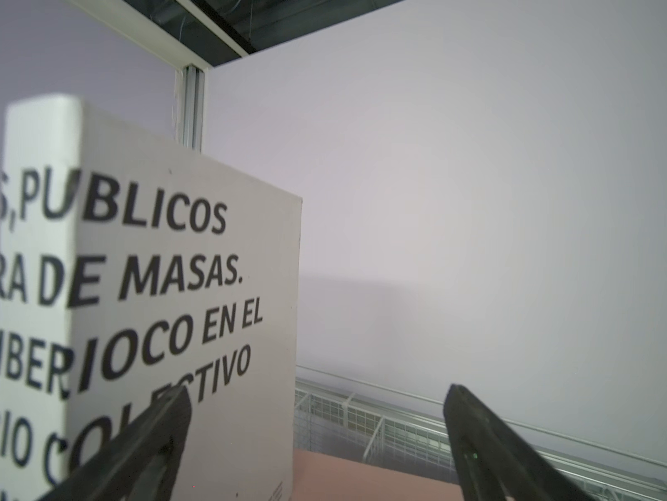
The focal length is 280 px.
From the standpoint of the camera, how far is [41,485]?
7.8cm

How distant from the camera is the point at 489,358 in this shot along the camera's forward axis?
36.6cm

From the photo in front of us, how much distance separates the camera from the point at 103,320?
0.086 m

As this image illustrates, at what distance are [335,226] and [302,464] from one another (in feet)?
0.959

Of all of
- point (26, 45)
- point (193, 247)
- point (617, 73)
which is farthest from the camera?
point (26, 45)

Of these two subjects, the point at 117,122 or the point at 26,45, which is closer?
the point at 117,122

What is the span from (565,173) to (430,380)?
28.5 cm

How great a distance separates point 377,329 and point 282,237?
0.896 feet

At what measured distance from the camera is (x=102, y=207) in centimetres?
8.3

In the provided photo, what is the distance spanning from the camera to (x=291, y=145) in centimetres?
48.8

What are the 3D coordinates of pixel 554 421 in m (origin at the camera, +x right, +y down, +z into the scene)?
(0.249, 0.180, 0.341)

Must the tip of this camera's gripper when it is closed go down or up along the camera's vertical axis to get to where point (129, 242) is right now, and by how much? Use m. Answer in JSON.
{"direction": "up", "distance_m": 0.050}

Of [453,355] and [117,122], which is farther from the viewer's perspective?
[453,355]

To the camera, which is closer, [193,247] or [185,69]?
[193,247]

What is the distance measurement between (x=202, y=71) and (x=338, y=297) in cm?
53.8

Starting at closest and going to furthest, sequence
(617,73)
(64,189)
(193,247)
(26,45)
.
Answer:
(64,189), (193,247), (617,73), (26,45)

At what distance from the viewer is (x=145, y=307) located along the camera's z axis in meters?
0.100

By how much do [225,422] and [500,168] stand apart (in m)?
0.382

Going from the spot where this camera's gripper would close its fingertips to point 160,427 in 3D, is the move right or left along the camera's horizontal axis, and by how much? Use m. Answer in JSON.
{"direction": "left", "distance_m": 0.041}

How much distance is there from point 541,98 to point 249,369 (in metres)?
0.415

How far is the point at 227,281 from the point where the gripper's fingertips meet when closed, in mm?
75

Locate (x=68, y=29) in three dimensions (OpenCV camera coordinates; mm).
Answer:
(-408, -318, 395)

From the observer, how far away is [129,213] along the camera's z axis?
0.091 meters

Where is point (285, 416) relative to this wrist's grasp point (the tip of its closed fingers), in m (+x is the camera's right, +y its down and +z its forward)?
(-0.029, 0.070, 0.118)

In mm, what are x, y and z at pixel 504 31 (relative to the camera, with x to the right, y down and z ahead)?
(213, -257, 358)

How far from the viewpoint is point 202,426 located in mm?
132

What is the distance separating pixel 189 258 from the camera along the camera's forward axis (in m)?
0.118
